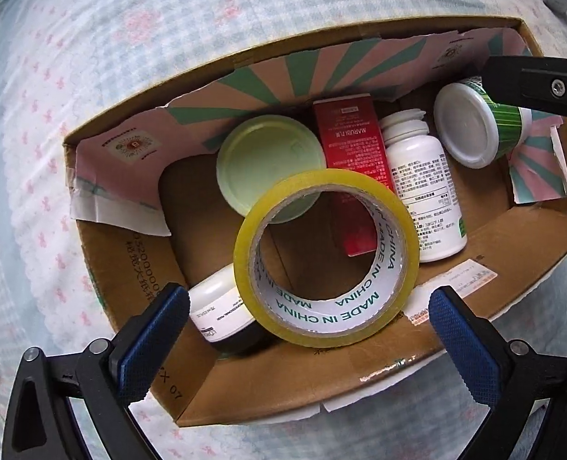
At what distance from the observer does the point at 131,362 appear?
0.235 feet

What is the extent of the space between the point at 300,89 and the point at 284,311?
13.1 centimetres

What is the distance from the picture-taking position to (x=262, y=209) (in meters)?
0.129

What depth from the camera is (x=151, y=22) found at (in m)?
0.198

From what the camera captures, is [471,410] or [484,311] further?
[471,410]

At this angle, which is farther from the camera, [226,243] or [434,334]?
[226,243]

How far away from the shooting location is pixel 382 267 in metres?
0.159

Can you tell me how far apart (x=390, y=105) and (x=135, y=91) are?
0.712 feet

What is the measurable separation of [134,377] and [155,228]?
0.407 ft

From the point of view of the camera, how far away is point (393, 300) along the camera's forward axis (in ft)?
0.463

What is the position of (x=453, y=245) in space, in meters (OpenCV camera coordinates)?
(0.114, 0.012, 0.169)

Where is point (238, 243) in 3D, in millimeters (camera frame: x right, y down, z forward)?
(-21, 6, 135)

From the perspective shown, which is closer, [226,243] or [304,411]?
[304,411]

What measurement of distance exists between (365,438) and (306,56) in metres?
0.318

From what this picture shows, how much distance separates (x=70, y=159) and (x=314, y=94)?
0.152m

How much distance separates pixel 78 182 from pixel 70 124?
15.2 centimetres

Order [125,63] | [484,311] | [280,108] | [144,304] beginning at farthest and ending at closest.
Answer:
[125,63] → [280,108] → [144,304] → [484,311]

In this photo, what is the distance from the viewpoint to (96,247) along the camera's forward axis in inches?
5.00

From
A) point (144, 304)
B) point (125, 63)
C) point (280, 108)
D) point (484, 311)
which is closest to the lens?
point (484, 311)

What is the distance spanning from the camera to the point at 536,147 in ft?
0.491

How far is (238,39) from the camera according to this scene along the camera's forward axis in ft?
0.653

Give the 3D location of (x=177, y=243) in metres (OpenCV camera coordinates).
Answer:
(-0.081, 0.011, 0.207)

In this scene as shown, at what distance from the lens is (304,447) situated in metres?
0.223
